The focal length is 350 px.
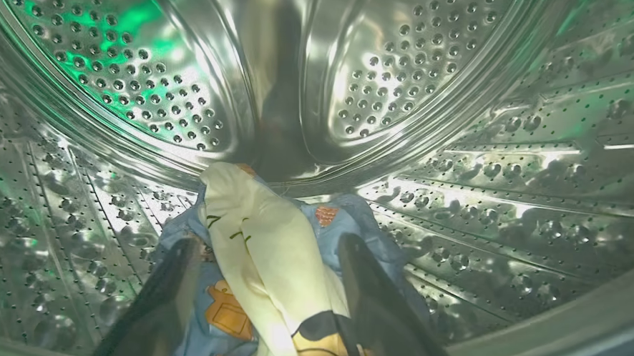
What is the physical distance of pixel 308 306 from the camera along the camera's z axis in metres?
0.209

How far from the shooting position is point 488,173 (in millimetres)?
323

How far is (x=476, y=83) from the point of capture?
0.349m

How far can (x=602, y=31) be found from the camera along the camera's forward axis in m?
0.277

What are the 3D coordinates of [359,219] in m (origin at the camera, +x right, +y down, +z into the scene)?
(0.030, 0.031, 0.259)

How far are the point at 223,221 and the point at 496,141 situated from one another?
0.249m

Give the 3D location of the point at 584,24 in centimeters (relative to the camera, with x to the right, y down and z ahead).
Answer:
(20.6, -11.9, 28.9)

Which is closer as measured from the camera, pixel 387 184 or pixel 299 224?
pixel 299 224

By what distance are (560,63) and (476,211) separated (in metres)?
0.137

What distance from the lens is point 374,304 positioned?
0.084 m

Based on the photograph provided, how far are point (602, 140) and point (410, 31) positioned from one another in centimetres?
17.2

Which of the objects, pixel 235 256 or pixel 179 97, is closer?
pixel 235 256

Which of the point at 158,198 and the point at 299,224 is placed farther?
the point at 158,198

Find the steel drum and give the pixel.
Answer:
(106, 76)

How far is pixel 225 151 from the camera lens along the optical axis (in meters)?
0.382

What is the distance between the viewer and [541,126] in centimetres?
30.3

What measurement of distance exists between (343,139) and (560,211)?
0.200 meters

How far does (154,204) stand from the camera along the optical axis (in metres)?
0.333
